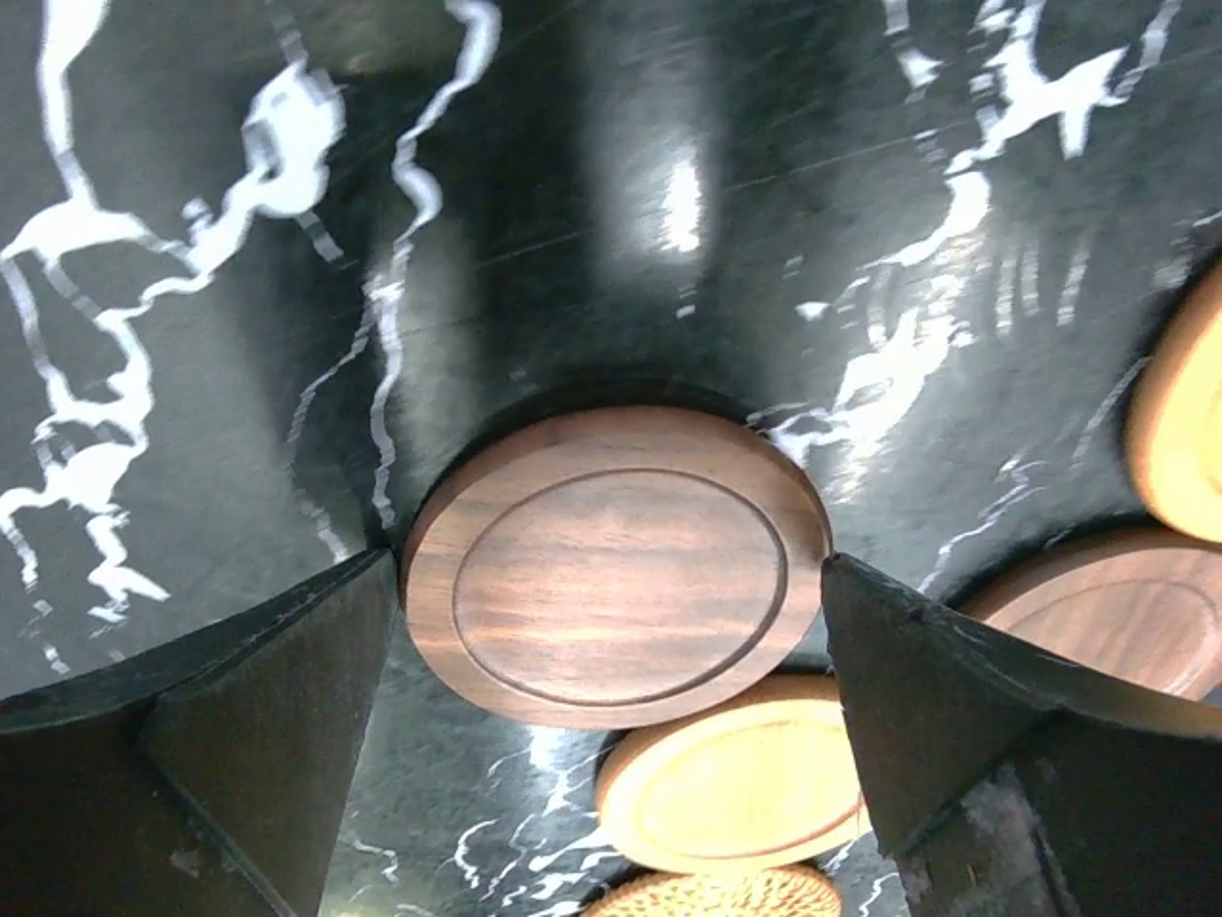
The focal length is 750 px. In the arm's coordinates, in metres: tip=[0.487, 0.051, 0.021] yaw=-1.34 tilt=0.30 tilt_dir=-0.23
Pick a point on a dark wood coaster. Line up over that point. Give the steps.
Dark wood coaster: at (613, 572)
Going straight down, the gripper lands at: (604, 562)
Gap right in the picture ≈ 0.001 m
Gap up in the picture ≈ -0.002 m
Picture right, in the arm's axes = (cos(yaw), sin(yaw)) = (cos(-1.34), sin(-1.34)) = (0.229, -0.973)
Picture up, in the arm's axes = (-sin(yaw), cos(yaw)) = (0.973, 0.229)
Move = gap right × picture right + gap up × picture up = 0.001 × (0.229, -0.973) + (-0.002) × (0.973, 0.229) = (-0.002, -0.001) m
Goal = tip + move = (0.487, 0.051) + (-0.002, -0.001) = (0.485, 0.050) m
Distance to move = √((-0.002)² + (-0.001)²) = 0.002 m
Lined up before the move (within 0.02 m)? 0.002 < 0.02, so yes
